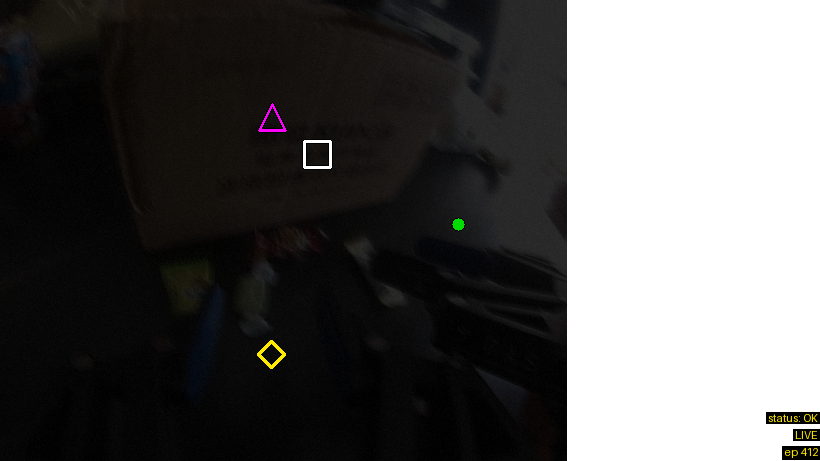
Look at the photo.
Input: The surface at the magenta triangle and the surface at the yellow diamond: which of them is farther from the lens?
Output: surface at the yellow diamond
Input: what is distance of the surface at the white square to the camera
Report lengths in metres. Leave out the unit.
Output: 0.16
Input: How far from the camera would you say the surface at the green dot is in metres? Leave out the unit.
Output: 0.27
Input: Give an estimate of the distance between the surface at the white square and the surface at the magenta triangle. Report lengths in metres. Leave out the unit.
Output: 0.05
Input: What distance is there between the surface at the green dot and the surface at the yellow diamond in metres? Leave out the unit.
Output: 0.25
